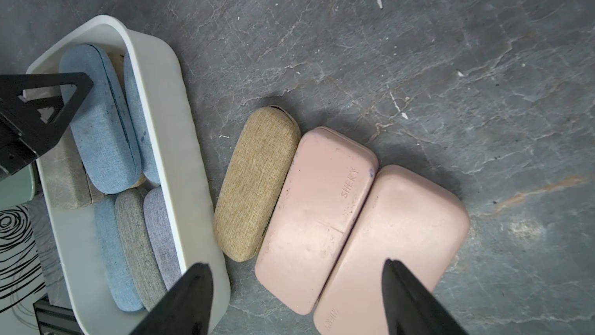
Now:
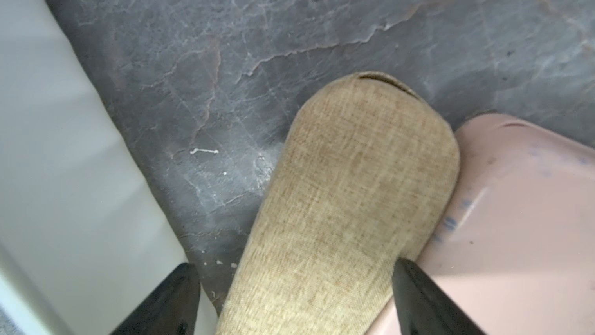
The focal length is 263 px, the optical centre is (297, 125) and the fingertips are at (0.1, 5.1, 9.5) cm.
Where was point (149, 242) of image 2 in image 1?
[194, 169]
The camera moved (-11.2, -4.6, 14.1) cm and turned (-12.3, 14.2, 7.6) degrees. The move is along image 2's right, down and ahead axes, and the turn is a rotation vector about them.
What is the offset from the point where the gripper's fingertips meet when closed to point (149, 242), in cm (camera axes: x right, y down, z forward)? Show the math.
Match in image 1: (194, 169)
Lens distortion: small
With the camera's turn undone = (194, 169) rotated by (12.3, -14.2, -7.6) degrees = (116, 134)
Parallax in y = 134 − 242 = -108 px
Pixels from centre = 134 − 125 = 9 px
Depth = (focal length × move down − pixels from centre × move ahead) ÷ parallax = (263 × (-4.6) − 9 × 14.1) ÷ (-108) = (-1209.8 − 126.9) ÷ (-108) = -1336.7 ÷ (-108) = 12.4 cm
Right of the camera ≈ -7.0 cm
Down from the camera ≈ 5.1 cm
Offset = (right, down, depth) − fingertips = (-7.0, 5.1, 12.4) − (0.1, 5.1, 9.5) = (-7.1, 0.0, 2.9) cm
Between the fingers? no
